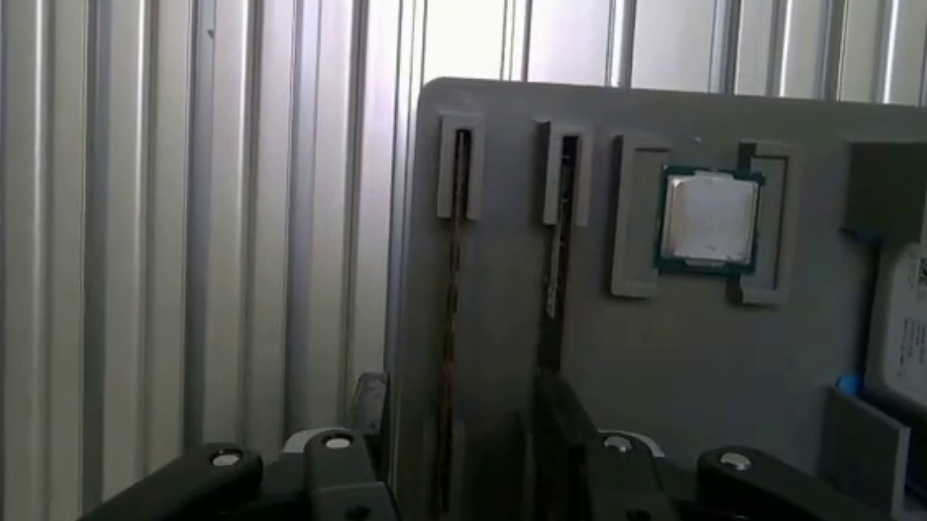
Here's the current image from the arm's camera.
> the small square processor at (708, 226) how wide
I'd estimate 3.3 cm.
